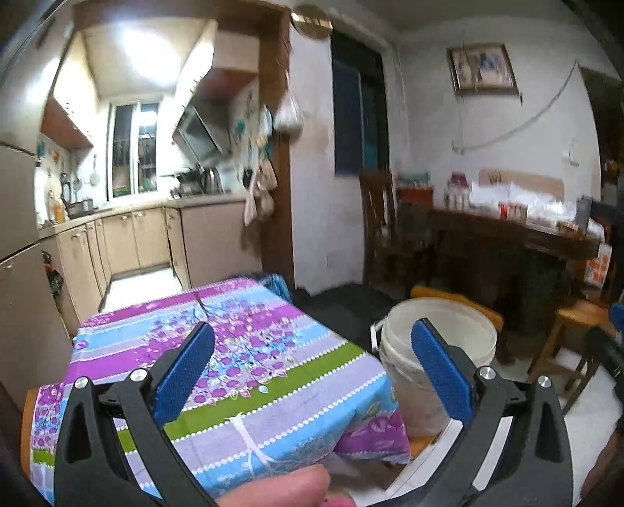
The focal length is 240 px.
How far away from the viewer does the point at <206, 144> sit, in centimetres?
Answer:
roughly 191.9 cm
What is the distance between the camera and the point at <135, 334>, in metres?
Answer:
roughly 0.423 m
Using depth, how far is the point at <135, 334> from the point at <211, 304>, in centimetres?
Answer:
roughly 23.0 cm
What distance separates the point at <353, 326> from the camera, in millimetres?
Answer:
roughly 1075 mm
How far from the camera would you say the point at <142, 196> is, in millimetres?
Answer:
roughly 2507 mm
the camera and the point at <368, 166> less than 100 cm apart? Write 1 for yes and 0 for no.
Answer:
0
